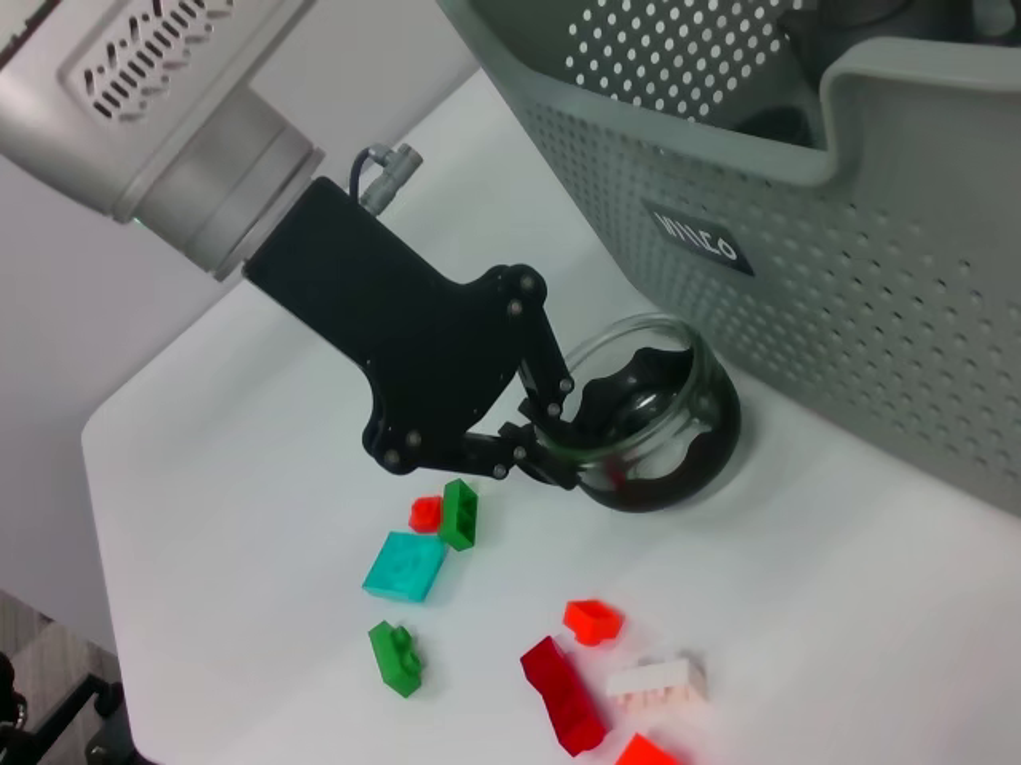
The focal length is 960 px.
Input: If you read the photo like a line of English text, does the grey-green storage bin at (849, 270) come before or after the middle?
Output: After
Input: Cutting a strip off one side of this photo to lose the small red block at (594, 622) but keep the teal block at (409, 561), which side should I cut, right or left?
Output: Right
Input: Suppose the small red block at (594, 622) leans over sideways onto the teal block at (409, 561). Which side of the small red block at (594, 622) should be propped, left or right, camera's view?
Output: Left
